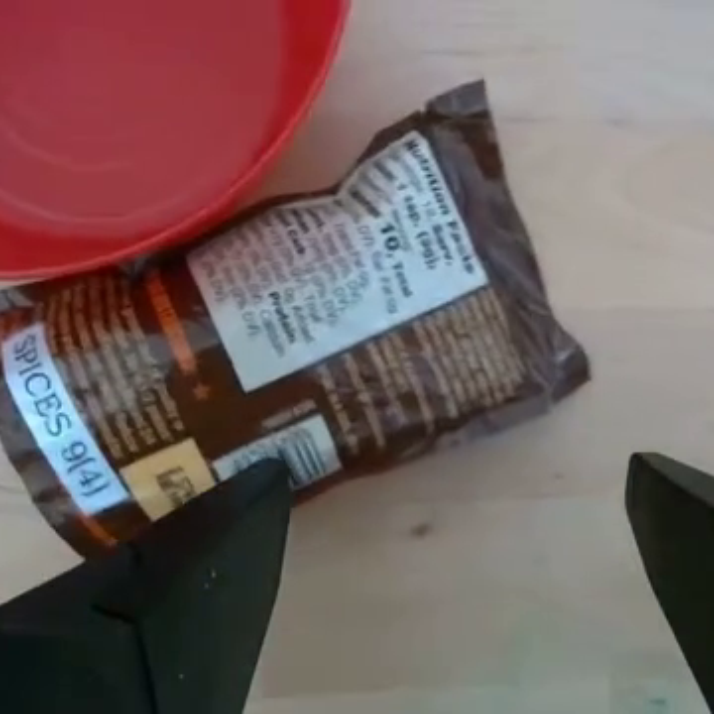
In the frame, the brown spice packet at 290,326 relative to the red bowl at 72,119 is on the right.
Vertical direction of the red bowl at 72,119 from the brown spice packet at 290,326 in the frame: up
